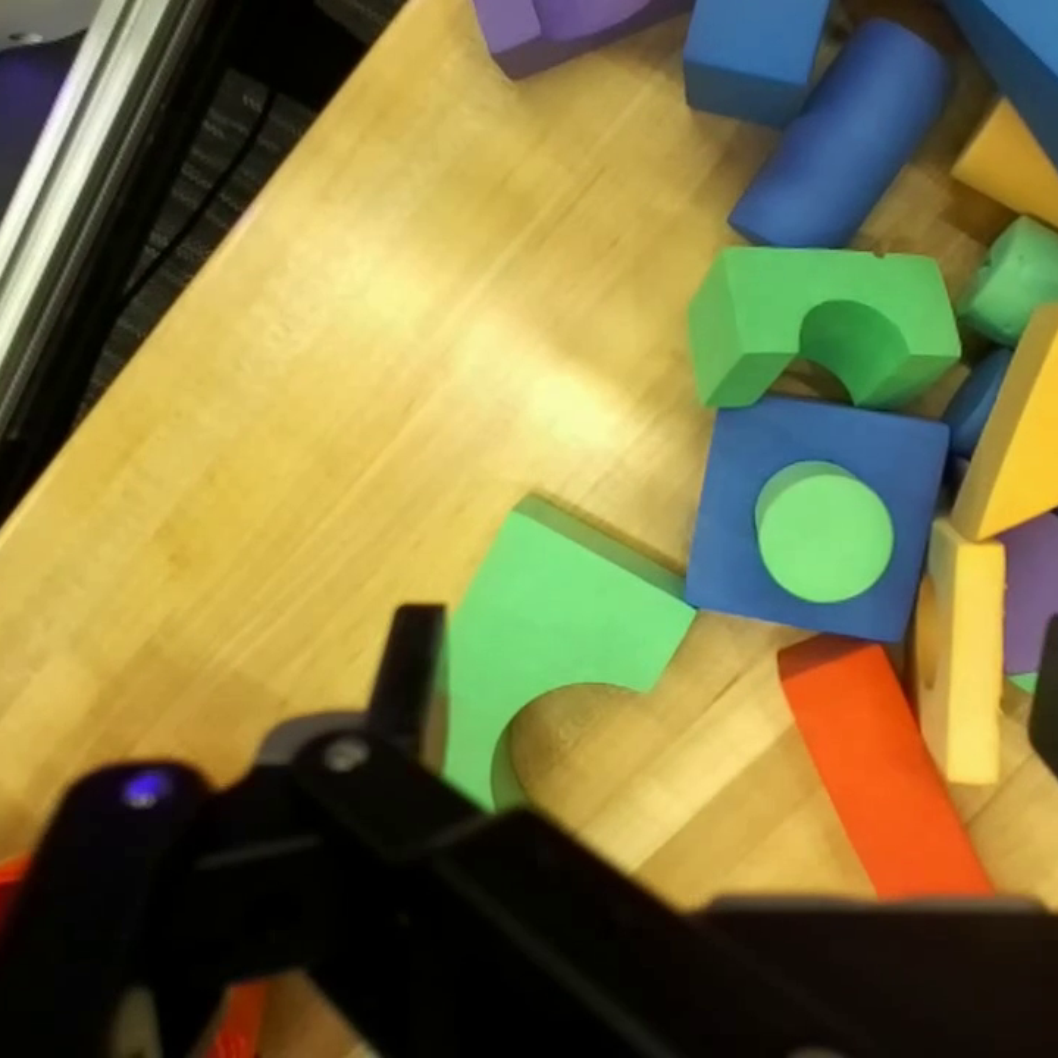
1. Assuming the axes x right, y down, z forward, what is the location of the green cylinder in cm relative to the camera?
(8.1, 0.1, 31.6)
